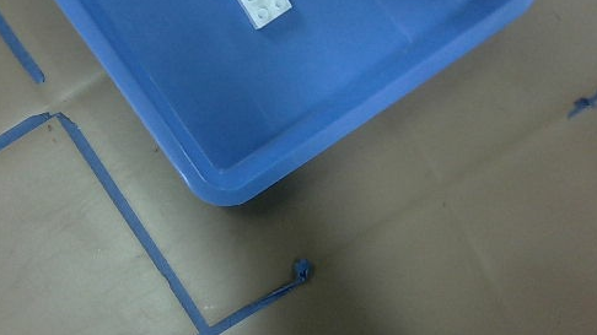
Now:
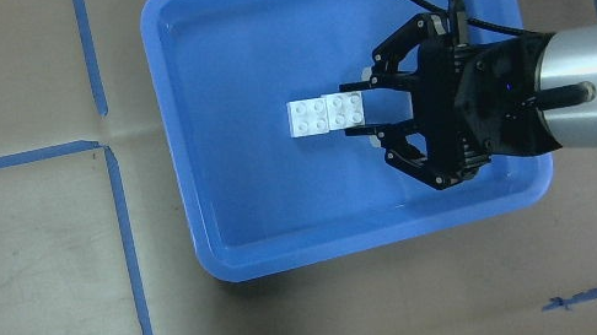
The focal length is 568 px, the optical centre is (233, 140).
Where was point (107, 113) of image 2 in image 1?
[45, 79]
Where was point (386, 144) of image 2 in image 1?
moved
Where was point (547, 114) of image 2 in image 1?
moved
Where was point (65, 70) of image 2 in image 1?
out of view
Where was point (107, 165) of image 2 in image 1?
[67, 132]
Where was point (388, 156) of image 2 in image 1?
moved
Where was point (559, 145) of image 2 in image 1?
moved
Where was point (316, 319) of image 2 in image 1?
[338, 209]
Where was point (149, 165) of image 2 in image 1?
[109, 116]
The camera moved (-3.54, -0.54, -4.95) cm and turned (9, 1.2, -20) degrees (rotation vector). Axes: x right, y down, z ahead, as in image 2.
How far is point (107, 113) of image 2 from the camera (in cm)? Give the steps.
In image 1: (45, 79)
Lens distortion: small
With the camera's turn undone = (45, 79) rotated by (-9, -1.2, 20) degrees = (51, 104)
Shift in x = 51 - 107 = -56 px
Pixels from centre = 51 - 233 = -182 px
Depth = (focal length × move right - pixels from centre × move ahead) / shift = (568 × (-3.54) - (-182) × (-4.95)) / (-56) = (-2010.72 - 900.9) / (-56) = -2911.62 / (-56) = 52.0 cm
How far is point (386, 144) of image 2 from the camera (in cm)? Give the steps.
In image 1: it moved, so can't triangulate
Depth by eye ≈ 45.0 cm
